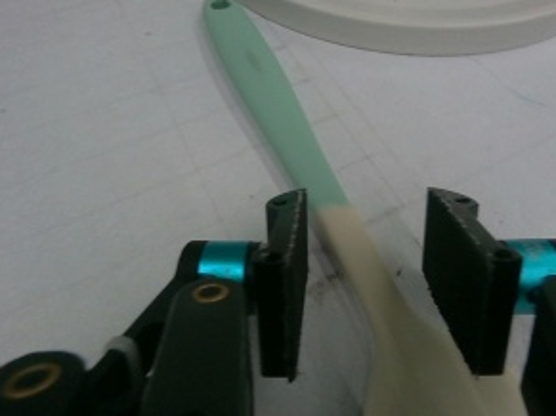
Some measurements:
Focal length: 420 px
**Question:** Report the depth value at point (x=509, y=413). Measure in m.
**Answer:** I'd estimate 0.078 metres.

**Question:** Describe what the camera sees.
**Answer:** Two black gripper jaws with shiny blue parts reach in over a kitchen utensil with a mint green handle and a cream-coloured lower part. It lies on a pale surface with faint lines and smudges. The edge of a round, whitish object shows at the top.

**Question:** Tell me how much more distant point (x=130, y=170) is than point (x=149, y=329). Measure in m.
**Answer:** 0.055 metres behind.

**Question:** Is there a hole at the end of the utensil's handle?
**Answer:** Yes, there is a small hole at the end of the handle.

**Question:** Next: point (x=85, y=25) or the spoon at (x=293, y=104), which is closer to the camera?
**Answer:** The spoon at (x=293, y=104) is nearer.

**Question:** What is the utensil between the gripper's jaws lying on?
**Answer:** A pale, faintly lined surface

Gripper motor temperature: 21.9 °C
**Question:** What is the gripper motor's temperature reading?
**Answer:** 21.9 °C

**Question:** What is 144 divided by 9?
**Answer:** 144 divided by 9 is 16.

